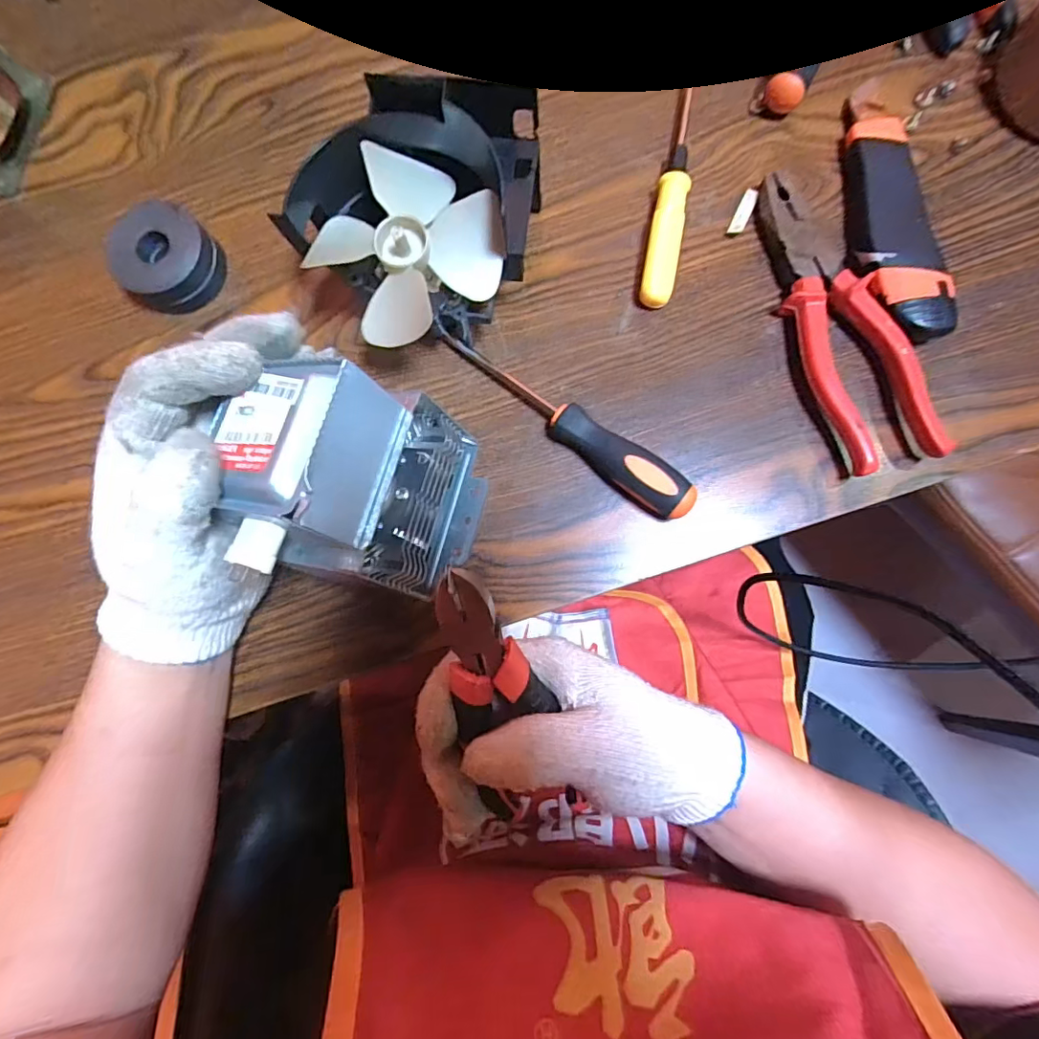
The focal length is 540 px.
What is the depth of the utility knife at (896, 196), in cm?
33.2
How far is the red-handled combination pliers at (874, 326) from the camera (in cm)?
32.0
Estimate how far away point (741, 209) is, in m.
0.34
